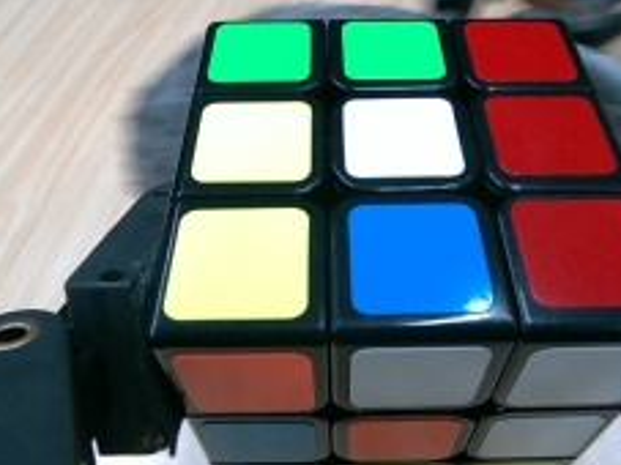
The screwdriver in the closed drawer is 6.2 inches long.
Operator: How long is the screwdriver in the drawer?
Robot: 6.2 inches
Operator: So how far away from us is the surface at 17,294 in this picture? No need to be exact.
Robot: Roughly 27 cm from the viewpoint.
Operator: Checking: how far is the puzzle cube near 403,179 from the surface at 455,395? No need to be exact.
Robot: approx 3 cm
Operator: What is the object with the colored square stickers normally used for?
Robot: Solving as a puzzle
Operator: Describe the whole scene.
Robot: A scrambled puzzle cube with black edges fills much of the view, its upper face showing green, red, yellow, white and blue squares. A black mechanical part, likely from a gripper, is at the left. Behind them is a blurry, pale wood-like surface with a dark grey area.
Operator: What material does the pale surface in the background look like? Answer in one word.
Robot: Wood
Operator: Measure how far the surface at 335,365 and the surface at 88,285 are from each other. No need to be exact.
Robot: Roughly 3 cm in a straight line.
